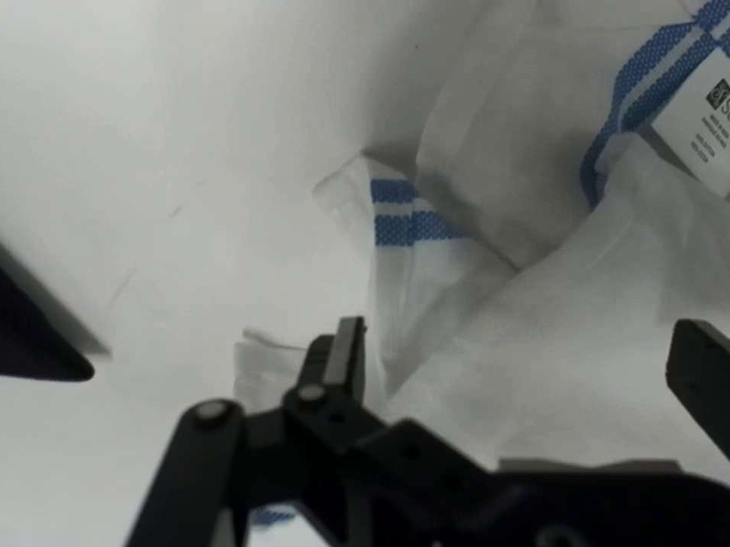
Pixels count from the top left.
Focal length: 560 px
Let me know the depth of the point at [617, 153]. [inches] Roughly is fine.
It's 8 in away.
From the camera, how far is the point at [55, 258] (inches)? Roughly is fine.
It's about 10 in away.
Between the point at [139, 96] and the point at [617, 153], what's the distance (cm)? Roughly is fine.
18 cm
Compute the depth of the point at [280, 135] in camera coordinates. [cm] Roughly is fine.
About 23 cm from the camera.
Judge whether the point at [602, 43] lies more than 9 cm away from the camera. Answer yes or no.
yes
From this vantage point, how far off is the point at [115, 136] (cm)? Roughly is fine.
Around 23 cm.
